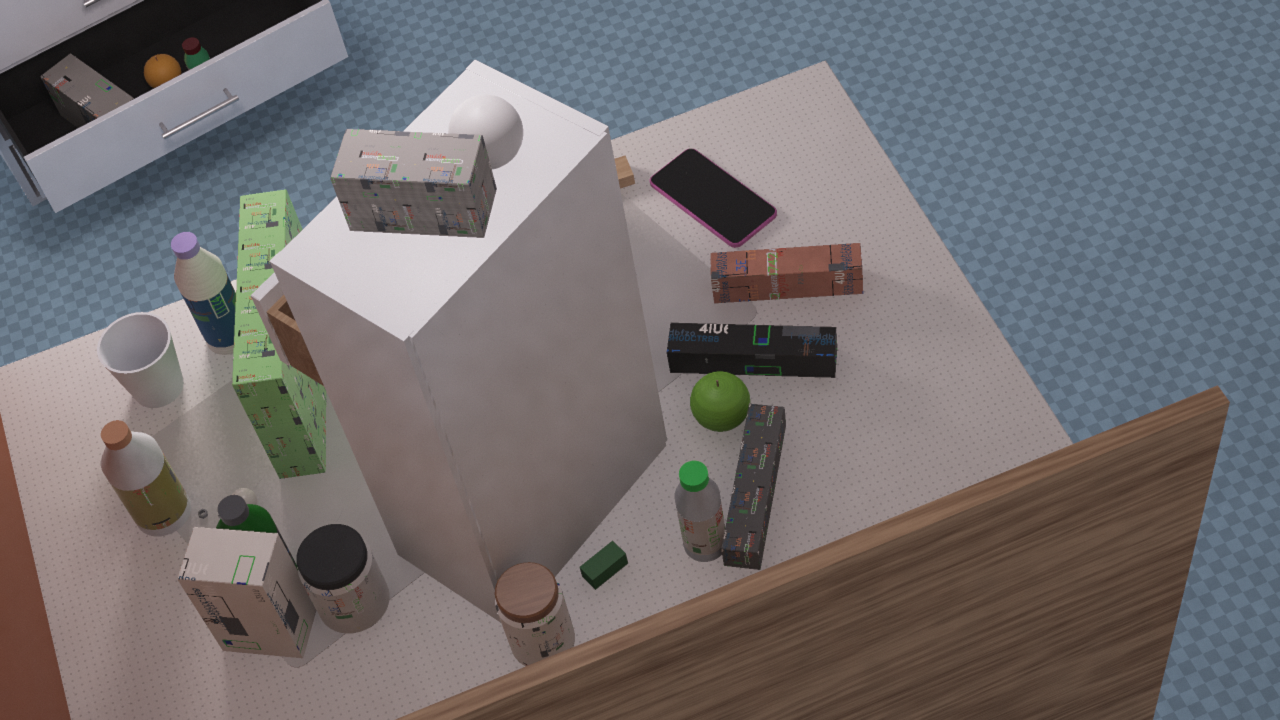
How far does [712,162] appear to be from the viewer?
2.385 m

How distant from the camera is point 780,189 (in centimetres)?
235.8

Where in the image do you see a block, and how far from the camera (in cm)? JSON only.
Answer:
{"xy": [604, 565], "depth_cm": 205.6}

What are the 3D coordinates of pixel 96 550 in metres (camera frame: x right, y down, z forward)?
(-0.612, 0.214, 2.168)

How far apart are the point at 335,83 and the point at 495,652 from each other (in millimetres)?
1879

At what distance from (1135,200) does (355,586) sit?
5.886 feet

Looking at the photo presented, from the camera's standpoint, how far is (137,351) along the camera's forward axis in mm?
2278

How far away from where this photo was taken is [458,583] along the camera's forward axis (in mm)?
2049

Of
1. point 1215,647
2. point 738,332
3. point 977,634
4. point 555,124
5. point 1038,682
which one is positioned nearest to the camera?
point 555,124

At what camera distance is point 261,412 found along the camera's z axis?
2085mm

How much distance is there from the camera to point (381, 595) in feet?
6.730

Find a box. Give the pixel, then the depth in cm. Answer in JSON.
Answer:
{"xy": [414, 183], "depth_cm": 163.3}

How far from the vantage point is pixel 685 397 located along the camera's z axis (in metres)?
2.197

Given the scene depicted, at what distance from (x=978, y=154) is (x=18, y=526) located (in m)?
1.863

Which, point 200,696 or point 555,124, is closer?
point 555,124

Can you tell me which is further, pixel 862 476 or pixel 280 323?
pixel 862 476

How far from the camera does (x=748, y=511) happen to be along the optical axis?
2.057 m

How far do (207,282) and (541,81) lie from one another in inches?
59.02

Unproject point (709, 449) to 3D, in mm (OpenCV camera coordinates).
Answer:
(78, 100, 2152)
